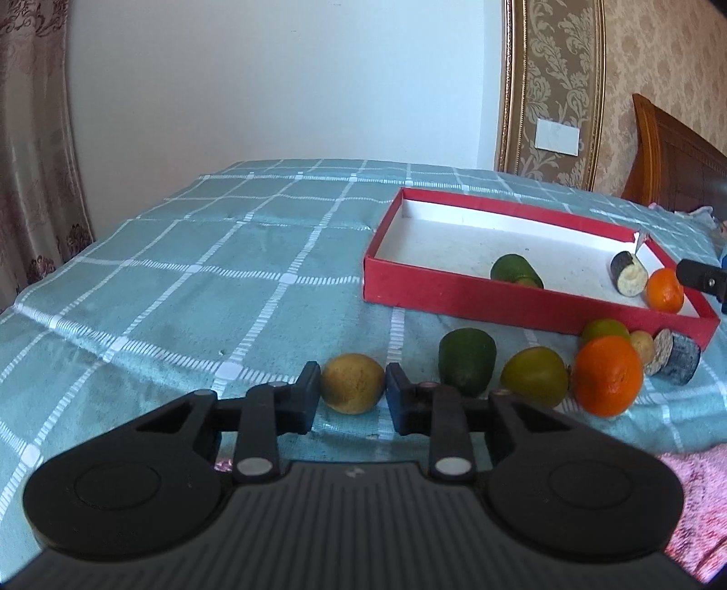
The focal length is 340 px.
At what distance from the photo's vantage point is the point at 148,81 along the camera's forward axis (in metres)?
0.671

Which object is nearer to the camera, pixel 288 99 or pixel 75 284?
pixel 75 284

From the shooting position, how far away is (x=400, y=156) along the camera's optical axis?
88.4 centimetres

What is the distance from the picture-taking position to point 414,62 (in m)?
0.746

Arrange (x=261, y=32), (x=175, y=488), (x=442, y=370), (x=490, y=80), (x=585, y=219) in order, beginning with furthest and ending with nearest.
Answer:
(x=490, y=80)
(x=261, y=32)
(x=585, y=219)
(x=442, y=370)
(x=175, y=488)

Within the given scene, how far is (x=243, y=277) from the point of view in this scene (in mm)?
265

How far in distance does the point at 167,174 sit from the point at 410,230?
2.634 feet

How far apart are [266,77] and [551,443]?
92.6cm

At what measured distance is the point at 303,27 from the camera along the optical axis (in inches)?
26.45

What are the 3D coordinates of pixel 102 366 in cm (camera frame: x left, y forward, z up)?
(16.1, 16.9, -5.1)

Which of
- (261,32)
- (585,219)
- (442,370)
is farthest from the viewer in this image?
(261,32)

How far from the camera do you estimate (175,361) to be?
0.180 meters

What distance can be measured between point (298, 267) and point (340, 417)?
0.509 ft

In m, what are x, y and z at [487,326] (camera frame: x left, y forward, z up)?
(-0.089, 0.214, -0.026)

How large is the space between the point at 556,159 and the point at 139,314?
106.1cm

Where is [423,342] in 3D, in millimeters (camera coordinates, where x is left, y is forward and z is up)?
(-42, 203, -34)

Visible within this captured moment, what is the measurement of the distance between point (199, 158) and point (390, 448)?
3.000 feet

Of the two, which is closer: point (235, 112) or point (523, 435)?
point (523, 435)

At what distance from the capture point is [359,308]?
9.07 inches

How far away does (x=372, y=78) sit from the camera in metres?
0.764

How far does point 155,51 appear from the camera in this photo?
63.1 cm

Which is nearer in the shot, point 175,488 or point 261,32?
point 175,488

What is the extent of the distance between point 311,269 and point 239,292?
0.064 meters
